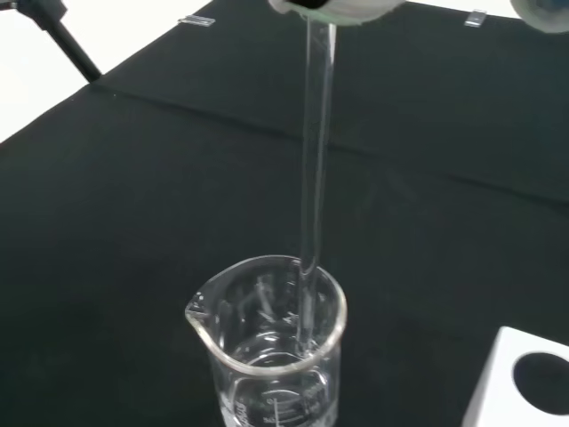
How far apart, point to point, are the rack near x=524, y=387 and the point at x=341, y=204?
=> The 3D distance between the rack near x=524, y=387 and the point at x=341, y=204 comes to 235mm.
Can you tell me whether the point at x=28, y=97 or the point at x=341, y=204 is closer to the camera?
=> Between the point at x=341, y=204 and the point at x=28, y=97, the nearer to the camera turns out to be the point at x=341, y=204.
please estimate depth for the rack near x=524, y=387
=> Along the camera's viewing axis, the rack near x=524, y=387 is 227mm out.
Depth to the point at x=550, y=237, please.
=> Seen from the camera, the point at x=550, y=237 lies at a depth of 406mm.
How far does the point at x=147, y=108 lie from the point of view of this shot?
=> The range from the camera to the point at x=147, y=108 is 561mm.
